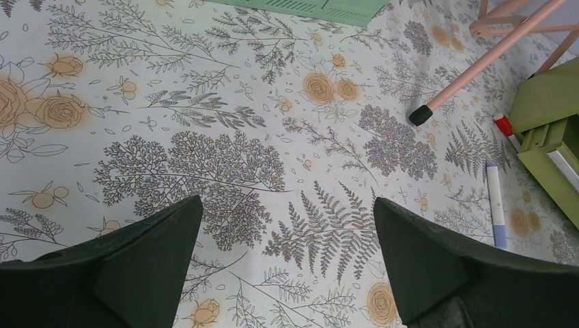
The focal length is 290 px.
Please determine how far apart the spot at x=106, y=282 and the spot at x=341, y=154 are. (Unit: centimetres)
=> 27.3 cm.
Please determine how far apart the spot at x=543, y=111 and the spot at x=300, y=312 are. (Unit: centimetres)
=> 47.9 cm.
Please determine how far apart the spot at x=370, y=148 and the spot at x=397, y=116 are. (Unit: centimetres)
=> 7.4 cm.
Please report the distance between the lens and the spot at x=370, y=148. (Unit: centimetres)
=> 34.4 cm.
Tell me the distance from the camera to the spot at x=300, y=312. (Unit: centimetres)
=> 25.6 cm.
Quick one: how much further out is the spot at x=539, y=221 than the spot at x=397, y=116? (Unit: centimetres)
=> 7.8 cm.
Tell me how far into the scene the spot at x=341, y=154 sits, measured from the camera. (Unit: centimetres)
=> 32.3 cm.
